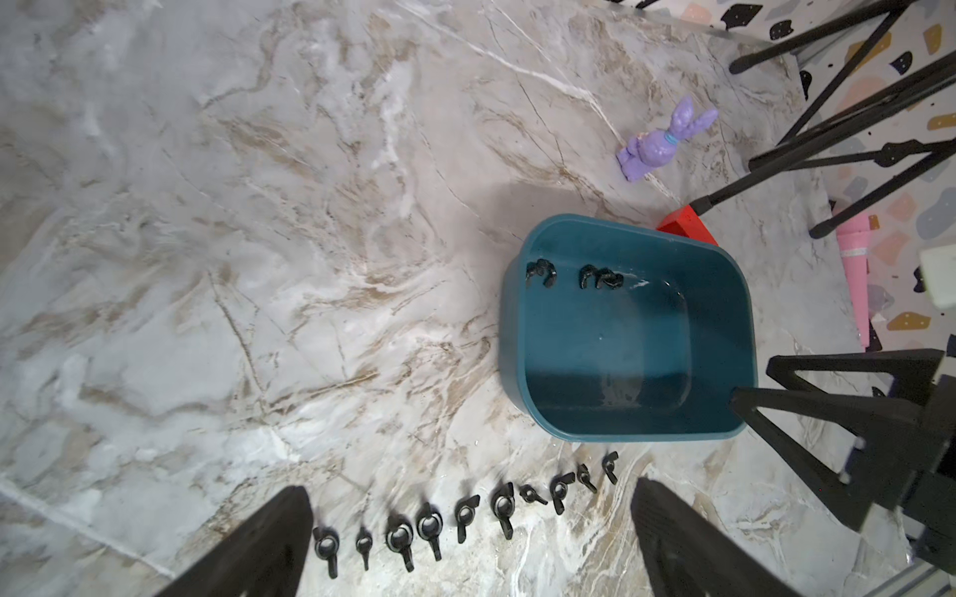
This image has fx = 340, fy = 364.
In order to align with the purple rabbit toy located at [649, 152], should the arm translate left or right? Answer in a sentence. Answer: To bring the tool in line with the purple rabbit toy located at [649, 152], nudge it right.
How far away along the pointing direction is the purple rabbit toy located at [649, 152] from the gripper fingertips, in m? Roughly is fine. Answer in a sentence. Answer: The approach depth from the fingertips to the purple rabbit toy located at [649, 152] is about 0.30 m.
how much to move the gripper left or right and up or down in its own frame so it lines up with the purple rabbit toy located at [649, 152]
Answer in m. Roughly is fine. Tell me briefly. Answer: Shift 0.18 m right and 0.07 m up.
